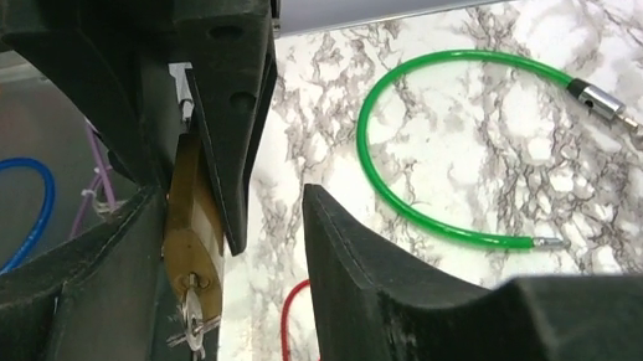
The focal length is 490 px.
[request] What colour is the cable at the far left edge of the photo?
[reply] Blue
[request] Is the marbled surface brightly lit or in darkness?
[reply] The marbled surface is brightly lit.
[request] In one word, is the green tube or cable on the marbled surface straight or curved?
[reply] Curved
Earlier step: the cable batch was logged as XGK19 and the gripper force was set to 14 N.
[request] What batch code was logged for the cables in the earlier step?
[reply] The cable batch was logged as XGK19.
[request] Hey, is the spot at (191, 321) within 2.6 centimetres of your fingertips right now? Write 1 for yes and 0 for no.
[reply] 0
